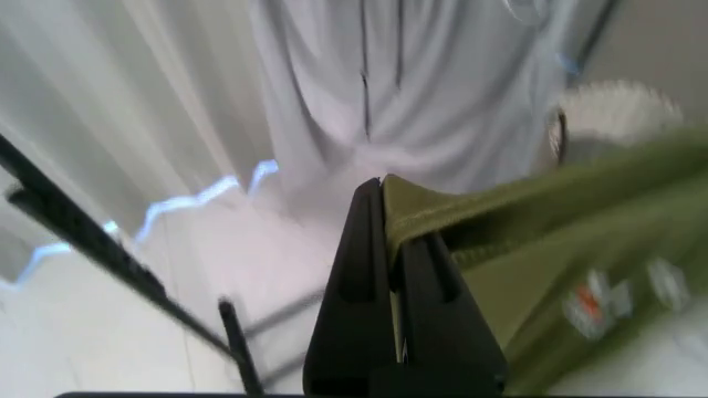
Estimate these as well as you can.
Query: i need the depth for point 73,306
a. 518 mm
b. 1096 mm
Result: b. 1096 mm
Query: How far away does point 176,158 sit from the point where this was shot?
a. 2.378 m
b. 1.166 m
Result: b. 1.166 m
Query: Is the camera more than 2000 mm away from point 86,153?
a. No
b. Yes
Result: a. No
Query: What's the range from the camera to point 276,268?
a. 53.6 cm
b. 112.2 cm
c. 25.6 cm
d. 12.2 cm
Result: b. 112.2 cm
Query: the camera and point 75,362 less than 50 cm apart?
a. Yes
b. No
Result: b. No
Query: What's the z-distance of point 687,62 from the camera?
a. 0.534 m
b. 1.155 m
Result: b. 1.155 m
